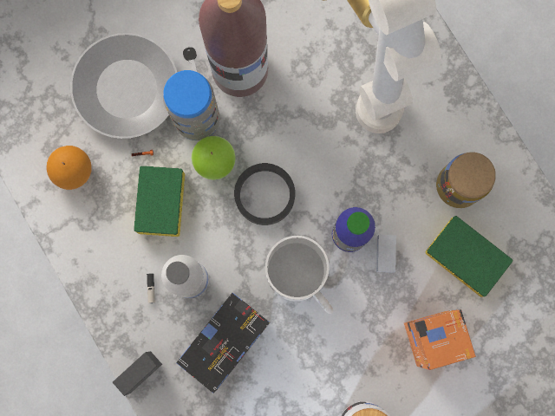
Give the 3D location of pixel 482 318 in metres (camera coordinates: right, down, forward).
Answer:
(0.308, 0.166, 1.345)

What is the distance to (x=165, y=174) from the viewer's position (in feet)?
4.38

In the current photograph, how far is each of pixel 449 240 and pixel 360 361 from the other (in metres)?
0.23

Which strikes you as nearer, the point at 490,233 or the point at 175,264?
the point at 175,264

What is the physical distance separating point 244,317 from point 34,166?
40.8cm

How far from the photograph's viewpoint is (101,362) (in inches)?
86.68

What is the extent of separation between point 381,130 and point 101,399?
1177mm

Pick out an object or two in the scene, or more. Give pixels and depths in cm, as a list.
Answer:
- box (137,373): 127.5 cm
- plate (121,85): 138.9 cm

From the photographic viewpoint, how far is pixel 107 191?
1371 mm

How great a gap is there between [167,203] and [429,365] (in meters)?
0.45

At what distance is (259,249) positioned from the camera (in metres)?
1.36

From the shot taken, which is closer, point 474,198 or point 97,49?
point 474,198

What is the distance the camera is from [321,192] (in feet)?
4.50

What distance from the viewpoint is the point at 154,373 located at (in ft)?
4.38

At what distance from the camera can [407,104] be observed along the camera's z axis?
1283 mm

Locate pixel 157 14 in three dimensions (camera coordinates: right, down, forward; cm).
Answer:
(-18.9, -30.5, 140.8)

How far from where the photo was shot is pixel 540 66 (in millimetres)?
2300

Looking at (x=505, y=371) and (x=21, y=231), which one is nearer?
(x=505, y=371)
